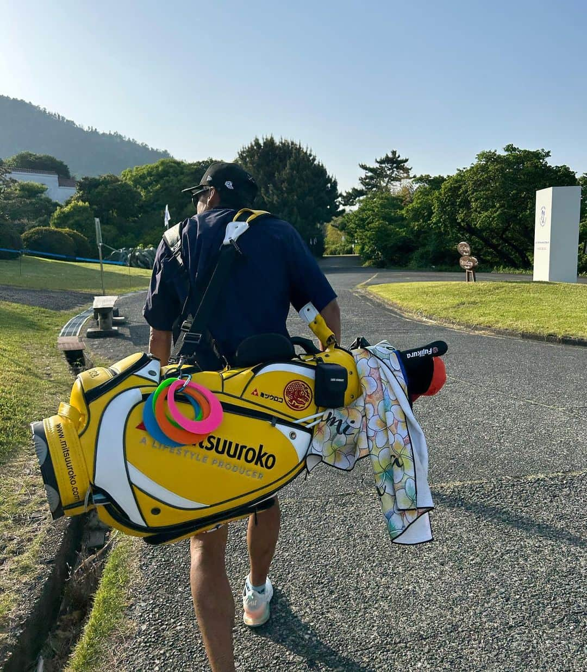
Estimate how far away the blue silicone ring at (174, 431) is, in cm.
145.2
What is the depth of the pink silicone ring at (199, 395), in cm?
147.6
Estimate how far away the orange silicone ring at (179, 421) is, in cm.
144.7
